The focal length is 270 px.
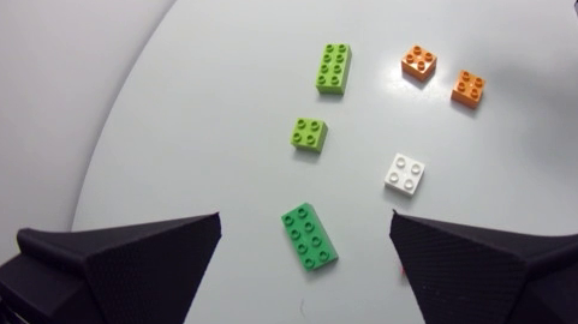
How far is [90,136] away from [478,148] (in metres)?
0.714

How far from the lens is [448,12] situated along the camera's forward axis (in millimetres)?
286

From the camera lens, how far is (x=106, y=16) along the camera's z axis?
0.443 meters

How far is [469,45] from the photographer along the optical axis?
26.4 cm

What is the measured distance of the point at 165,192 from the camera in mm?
378

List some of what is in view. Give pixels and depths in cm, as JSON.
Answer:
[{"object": "dark green brick", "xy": [310, 237], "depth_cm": 25.9}]

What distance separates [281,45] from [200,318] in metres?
0.395

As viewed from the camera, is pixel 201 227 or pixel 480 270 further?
pixel 201 227

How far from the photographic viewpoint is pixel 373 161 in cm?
27.6

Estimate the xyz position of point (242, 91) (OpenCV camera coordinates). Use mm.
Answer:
(-67, -99, 374)

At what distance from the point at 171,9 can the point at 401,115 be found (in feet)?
2.029

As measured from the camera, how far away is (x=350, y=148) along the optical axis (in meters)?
0.290

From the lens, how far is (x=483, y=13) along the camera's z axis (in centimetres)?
26.4

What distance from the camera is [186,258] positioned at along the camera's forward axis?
83 millimetres

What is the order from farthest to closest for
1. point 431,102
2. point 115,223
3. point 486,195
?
point 115,223
point 431,102
point 486,195

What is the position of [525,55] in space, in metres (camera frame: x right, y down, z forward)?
(0.298, -0.131, 0.228)

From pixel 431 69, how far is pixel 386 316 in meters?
0.272

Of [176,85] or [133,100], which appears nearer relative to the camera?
[176,85]
